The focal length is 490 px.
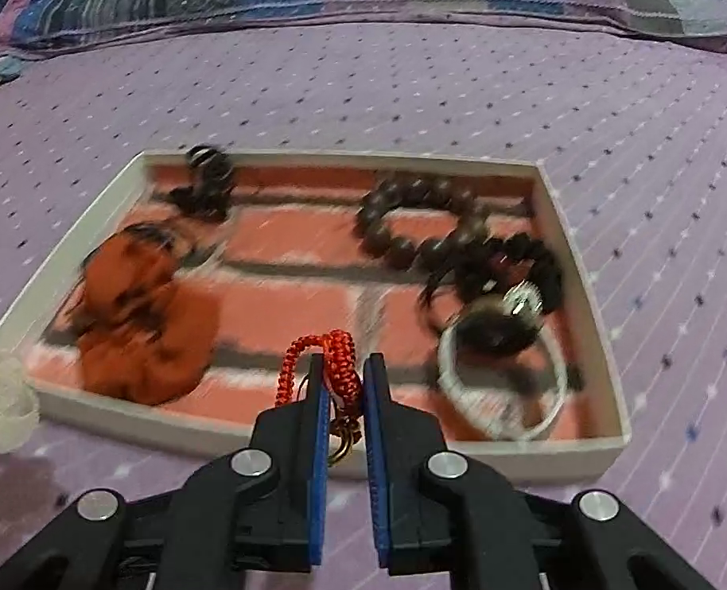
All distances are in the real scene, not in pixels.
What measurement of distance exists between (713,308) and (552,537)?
309 mm

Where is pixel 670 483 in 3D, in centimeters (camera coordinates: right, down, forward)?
(15.3, 9.7, 19.8)

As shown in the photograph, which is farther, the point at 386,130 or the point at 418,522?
the point at 386,130

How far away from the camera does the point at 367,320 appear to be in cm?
28.6

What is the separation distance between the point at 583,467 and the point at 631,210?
26.0 centimetres

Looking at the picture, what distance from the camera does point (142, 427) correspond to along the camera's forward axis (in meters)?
0.21

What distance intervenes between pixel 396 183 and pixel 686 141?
382 mm

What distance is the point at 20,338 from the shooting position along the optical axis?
24.7 centimetres

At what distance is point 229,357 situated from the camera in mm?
265

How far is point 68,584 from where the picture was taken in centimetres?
4.5

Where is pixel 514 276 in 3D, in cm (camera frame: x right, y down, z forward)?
(9.1, -1.0, 28.7)

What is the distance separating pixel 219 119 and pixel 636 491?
50.7 cm

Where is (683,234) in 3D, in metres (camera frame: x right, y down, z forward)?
(0.267, -0.044, 0.344)

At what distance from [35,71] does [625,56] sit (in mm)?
1154

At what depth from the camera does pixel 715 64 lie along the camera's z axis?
2.475 feet

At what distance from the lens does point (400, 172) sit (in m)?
0.37

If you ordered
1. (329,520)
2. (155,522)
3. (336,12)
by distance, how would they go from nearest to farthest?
(155,522) → (329,520) → (336,12)

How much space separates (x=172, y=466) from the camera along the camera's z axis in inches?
8.42

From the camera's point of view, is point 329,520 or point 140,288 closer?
point 329,520

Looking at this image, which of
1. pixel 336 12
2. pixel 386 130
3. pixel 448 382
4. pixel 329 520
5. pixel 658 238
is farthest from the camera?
pixel 336 12

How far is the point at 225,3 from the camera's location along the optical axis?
827 mm

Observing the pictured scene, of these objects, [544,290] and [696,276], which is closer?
[544,290]

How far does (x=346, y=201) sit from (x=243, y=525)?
12.90 inches
